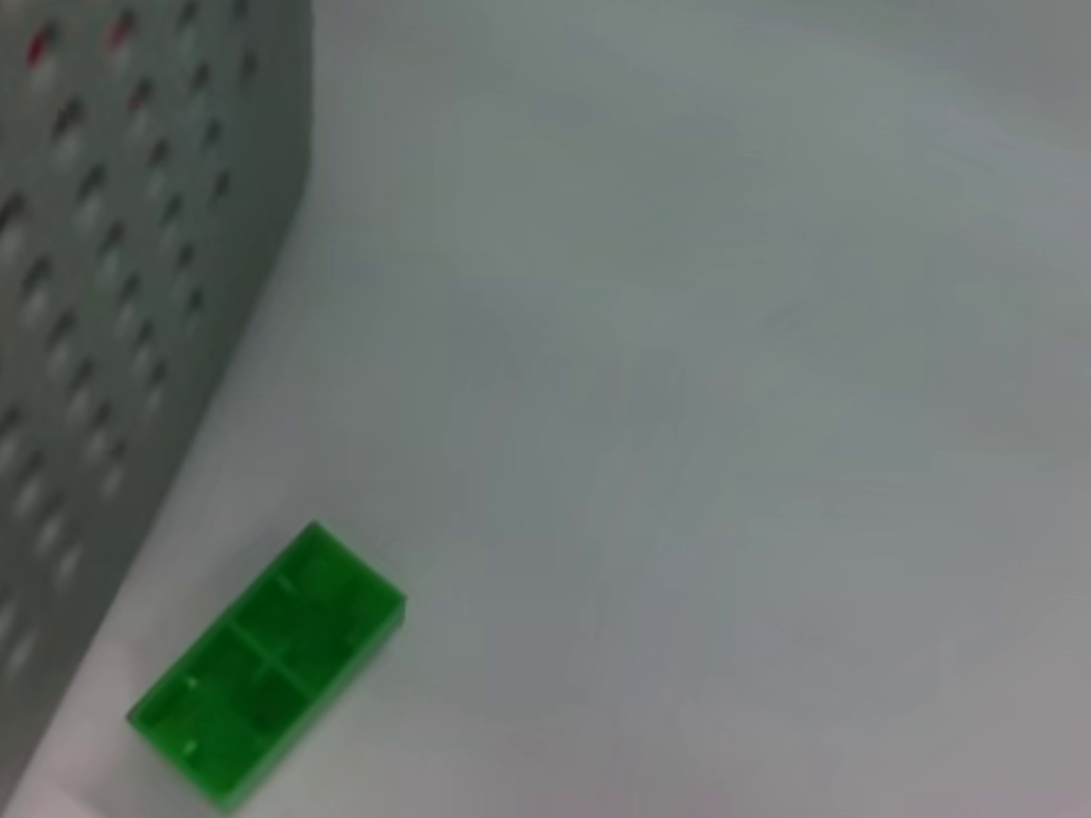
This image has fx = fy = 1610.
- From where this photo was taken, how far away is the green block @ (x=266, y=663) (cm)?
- 19 cm
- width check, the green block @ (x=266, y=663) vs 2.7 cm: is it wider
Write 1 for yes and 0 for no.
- 0
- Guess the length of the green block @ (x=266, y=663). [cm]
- 3 cm
